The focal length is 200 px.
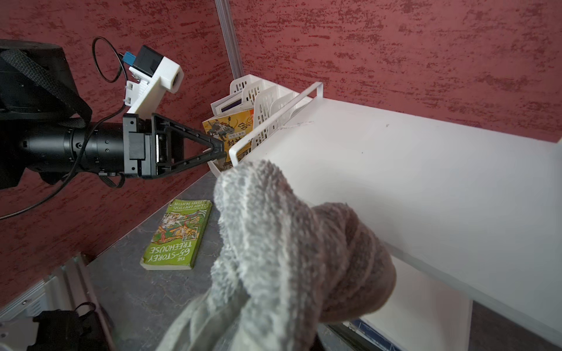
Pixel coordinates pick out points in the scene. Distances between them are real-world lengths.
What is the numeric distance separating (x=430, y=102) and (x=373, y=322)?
443mm

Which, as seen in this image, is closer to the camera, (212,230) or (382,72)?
(382,72)

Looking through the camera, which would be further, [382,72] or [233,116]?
[233,116]

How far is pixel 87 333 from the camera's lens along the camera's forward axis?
435mm

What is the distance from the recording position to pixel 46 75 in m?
0.185

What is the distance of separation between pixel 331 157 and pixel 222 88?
0.678 m

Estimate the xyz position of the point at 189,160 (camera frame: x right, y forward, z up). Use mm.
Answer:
(-104, 233, 13)

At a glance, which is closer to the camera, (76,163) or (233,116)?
(76,163)

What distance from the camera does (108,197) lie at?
1.983 ft

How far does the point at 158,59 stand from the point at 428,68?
0.504 meters

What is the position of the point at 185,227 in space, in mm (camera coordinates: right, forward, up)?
(-270, 578, -153)

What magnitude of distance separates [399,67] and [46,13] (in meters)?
0.762

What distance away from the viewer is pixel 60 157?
21.0 cm

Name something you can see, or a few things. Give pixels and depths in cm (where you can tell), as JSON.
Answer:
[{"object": "cloth", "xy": [289, 243]}, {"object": "board", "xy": [426, 167], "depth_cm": 20.3}, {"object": "green paperback", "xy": [176, 237], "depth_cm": 55.9}]

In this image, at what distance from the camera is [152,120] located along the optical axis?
204 mm

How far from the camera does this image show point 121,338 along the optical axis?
431mm

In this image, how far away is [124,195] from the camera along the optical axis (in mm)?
637

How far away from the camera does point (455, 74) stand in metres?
0.396
